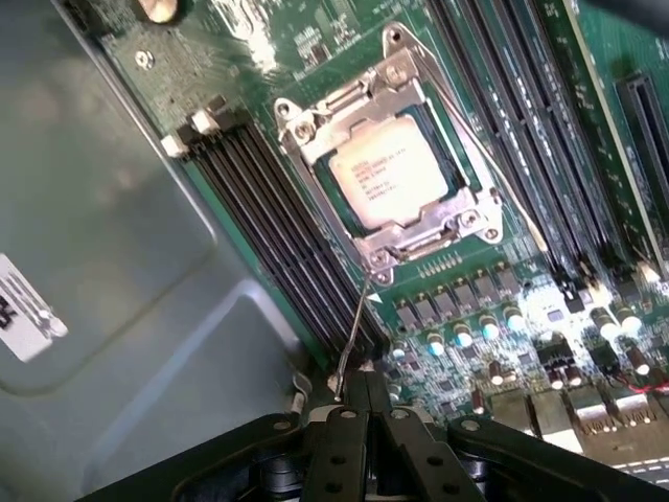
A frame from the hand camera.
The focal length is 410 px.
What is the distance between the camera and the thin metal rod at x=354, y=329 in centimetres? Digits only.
22.2
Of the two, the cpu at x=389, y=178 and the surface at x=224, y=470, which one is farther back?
cpu at x=389, y=178
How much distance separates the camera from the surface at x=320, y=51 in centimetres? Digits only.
17.3
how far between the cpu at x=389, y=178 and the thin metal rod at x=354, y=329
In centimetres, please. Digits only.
8.5
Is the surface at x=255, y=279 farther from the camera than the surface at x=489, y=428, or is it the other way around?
surface at x=255, y=279
